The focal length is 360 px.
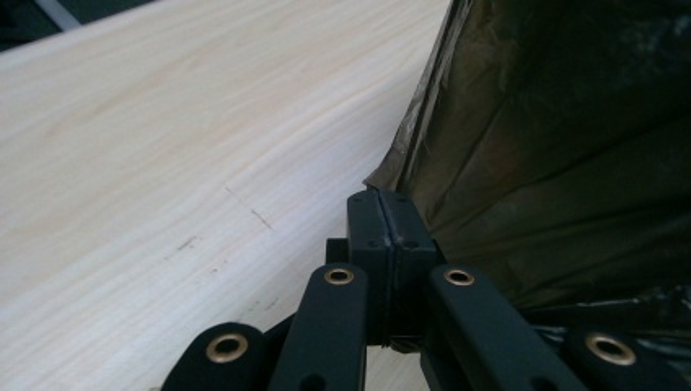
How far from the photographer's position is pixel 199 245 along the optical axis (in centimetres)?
21.6

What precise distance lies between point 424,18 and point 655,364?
0.398 meters

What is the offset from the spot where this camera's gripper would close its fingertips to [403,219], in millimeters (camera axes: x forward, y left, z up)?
(-19, -6, 1)

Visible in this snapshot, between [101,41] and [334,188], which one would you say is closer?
[334,188]

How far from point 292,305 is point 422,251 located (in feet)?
0.453

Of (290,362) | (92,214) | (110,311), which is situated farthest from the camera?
(92,214)

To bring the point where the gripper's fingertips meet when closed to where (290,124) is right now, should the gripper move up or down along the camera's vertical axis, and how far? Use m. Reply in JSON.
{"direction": "up", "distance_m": 0.064}

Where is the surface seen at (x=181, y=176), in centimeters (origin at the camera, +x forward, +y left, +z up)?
(24.4, 11.3, 1.3)

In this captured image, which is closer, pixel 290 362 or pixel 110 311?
pixel 290 362

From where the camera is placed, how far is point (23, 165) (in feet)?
0.787

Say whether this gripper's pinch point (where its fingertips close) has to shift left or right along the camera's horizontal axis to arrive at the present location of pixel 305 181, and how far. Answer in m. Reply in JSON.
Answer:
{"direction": "left", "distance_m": 0.038}

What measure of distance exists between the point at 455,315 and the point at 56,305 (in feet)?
0.728

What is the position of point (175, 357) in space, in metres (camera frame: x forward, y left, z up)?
(0.181, 0.088, -0.083)

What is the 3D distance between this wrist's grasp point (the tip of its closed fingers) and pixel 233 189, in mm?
154

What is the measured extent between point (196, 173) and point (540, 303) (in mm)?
221

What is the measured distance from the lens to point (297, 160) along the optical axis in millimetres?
259

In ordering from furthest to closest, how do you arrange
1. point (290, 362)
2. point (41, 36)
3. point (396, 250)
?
1. point (41, 36)
2. point (396, 250)
3. point (290, 362)

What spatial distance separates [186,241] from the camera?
0.217 metres

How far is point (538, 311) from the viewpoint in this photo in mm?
96

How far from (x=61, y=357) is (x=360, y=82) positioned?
0.278 metres

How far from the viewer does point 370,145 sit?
273 mm

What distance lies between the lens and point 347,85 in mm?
311

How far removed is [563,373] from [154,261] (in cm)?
21.5

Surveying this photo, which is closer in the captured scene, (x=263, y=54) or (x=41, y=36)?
(x=263, y=54)

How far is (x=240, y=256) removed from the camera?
0.214 metres

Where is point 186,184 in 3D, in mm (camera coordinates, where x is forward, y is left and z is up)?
(240, 108, 7)

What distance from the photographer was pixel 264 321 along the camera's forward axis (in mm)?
194
